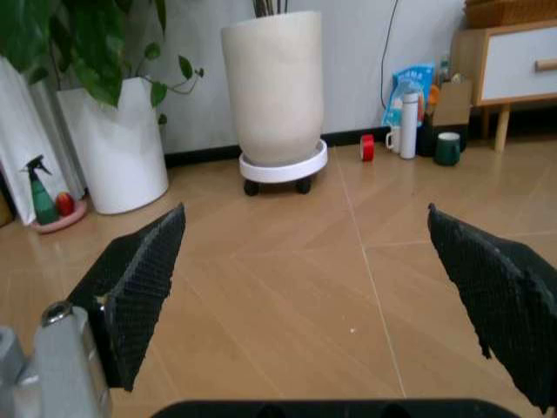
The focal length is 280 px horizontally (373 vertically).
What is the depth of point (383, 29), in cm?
140.1
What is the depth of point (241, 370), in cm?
57.3
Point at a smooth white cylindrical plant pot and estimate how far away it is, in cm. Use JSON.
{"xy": [271, 52], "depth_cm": 98.1}
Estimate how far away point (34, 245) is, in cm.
113.3
